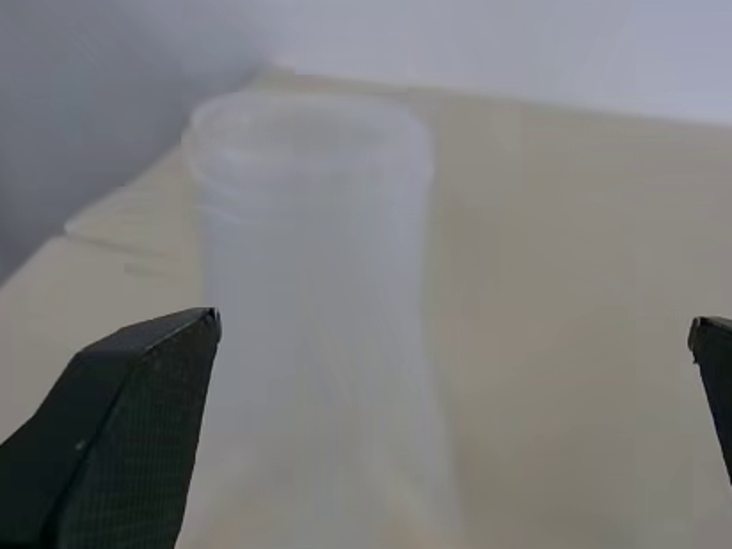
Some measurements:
(1) Q: distance between the spot at pixel 153,541 and the spot at pixel 123,535? Report lengths in centimetres.
Solution: approximately 0.8 centimetres
(2) distance camera the spot at pixel 84,434
Report lengths in centimetres.
Solution: approximately 6.4 centimetres
(3) For this image, determine the depth of the spot at pixel 107,539. Report lengths in centimetres.
Solution: approximately 6.6 centimetres
(4) The spot at pixel 189,427 further away than the spot at pixel 123,535? Return a boolean.
Solution: true
(5) How far is the spot at pixel 100,489 to the spot at pixel 148,425? Report lengths in centimetres.
Solution: approximately 1.2 centimetres
(6) Is the spot at pixel 153,541 less than 6 centimetres away from where the picture was taken? Return a boolean.
Solution: false
